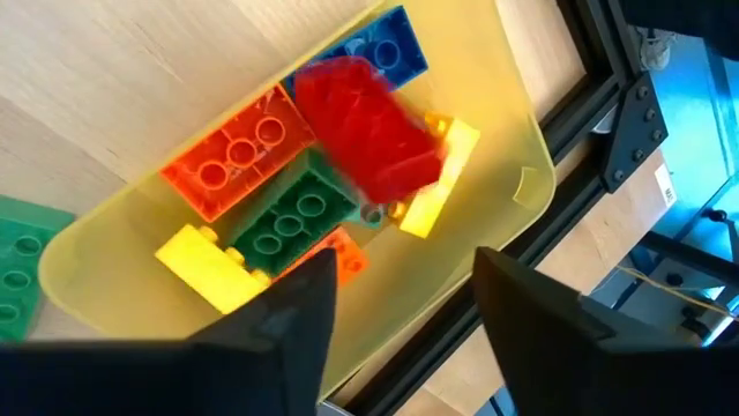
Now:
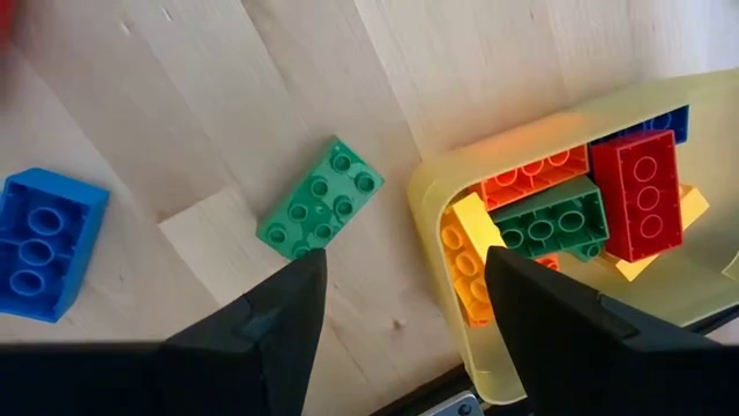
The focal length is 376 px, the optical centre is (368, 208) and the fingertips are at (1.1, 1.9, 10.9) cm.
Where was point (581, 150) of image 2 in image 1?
[299, 119]
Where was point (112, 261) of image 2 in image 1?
out of view
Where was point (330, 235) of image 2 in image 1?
[18, 312]
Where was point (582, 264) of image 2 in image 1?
[379, 234]
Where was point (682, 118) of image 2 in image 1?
[411, 41]
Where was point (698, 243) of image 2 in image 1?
[482, 176]
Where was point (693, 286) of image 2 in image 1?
[492, 219]
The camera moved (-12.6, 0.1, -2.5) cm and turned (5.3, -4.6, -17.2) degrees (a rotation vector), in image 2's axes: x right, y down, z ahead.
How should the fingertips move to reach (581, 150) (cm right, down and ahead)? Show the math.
Match in image 1: (299, 119)
Lens distortion: small
Corrected for the turn = (299, 119) rotated by (-5.3, 4.6, 17.2) degrees = (354, 144)
Shift in x = 354 − 581 = -227 px
Pixels from centre = 354 − 368 = -14 px
Depth = (focal length × move right − pixels from centre × move ahead) ÷ shift = (376 × (-12.6) − (-14) × (-2.5)) ÷ (-227) = (-4737.6 − 35) ÷ (-227) = -4772.6 ÷ (-227) = 21.0 cm
Right of the camera ≈ 12.0 cm
Down from the camera ≈ -3.3 cm
Offset = (right, down, depth) − fingertips = (12.0, -3.3, 21.0) − (1.1, 1.9, 10.9) = (10.9, -5.2, 10.1) cm
Between the fingers? no
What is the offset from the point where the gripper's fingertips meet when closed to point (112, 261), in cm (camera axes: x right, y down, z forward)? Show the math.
Match in image 1: out of view, so can't triangulate
Depth ≈ 19.6 cm
Right of the camera ≈ -13.5 cm
Down from the camera ≈ 2.8 cm
Offset = (right, down, depth) − fingertips = (-13.5, 2.8, 19.6) − (1.1, 1.9, 10.9) = (-14.6, 0.9, 8.7) cm
Between the fingers? no
